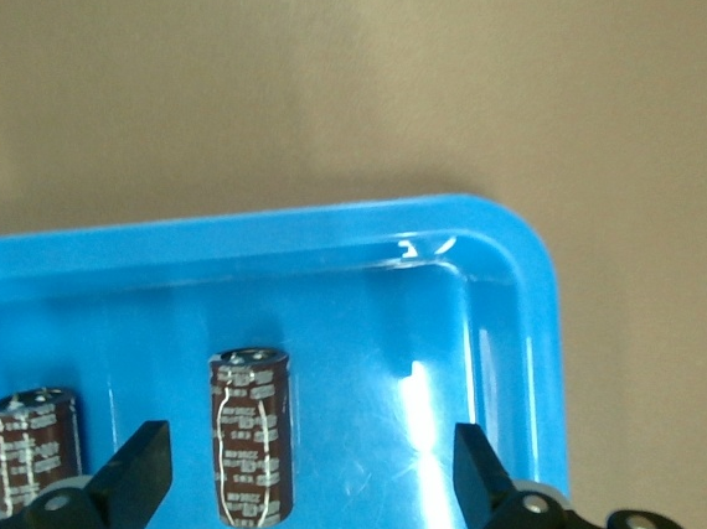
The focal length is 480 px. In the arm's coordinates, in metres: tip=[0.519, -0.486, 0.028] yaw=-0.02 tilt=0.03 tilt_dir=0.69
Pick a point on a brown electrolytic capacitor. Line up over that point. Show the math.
Brown electrolytic capacitor: at (252, 435)
Going straight down, the gripper lands at: (315, 413)
Error right in the image ≈ -0.020 m
Error up in the image ≈ 0.006 m (as if seen from straight overhead; perspective puts the point's pixel below the landing spot)
Image right, in the arm's axes = (cos(yaw), sin(yaw)) = (cos(-0.02), sin(-0.02)) = (1.000, -0.020)
Image up, in the arm's axes = (-sin(yaw), cos(yaw)) = (0.020, 1.000)
Move = error right · image right + error up · image up = -0.020 · (1.000, -0.020) + 0.006 · (0.020, 1.000) = (-0.020, 0.006) m
Goal = tip + move = (0.519, -0.486) + (-0.020, 0.006) = (0.499, -0.480) m
Length of the move = √((-0.020)² + 0.006²) = 0.021 m
Lined up before moving (within 0.02 m)? 0.021 ≥ 0.02, so no
